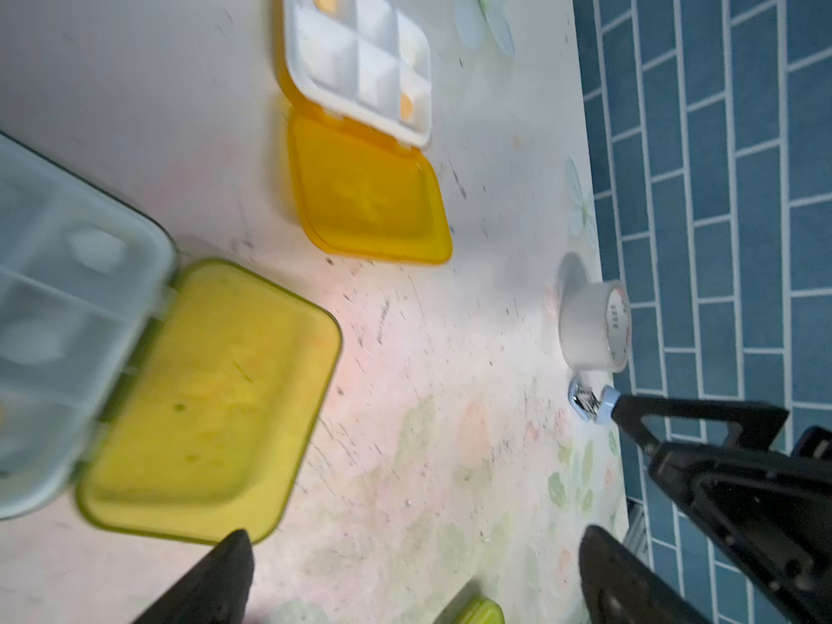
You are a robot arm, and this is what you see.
The remaining forward travel before the fingers are even with the tape roll at column 595, row 317 is 25.7 cm.
The approach depth from the fingertips to the yellow-green lid at column 193, row 471 is about 3.9 cm.
To reach the yellow-green lid at column 193, row 471, the hand has to go left.
